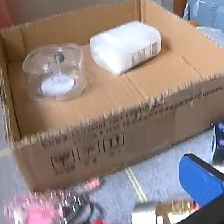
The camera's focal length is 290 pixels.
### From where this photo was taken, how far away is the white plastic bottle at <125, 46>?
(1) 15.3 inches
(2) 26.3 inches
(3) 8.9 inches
1

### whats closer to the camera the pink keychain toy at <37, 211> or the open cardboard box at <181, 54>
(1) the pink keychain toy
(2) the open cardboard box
1

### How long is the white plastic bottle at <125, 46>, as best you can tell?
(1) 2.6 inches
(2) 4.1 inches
2

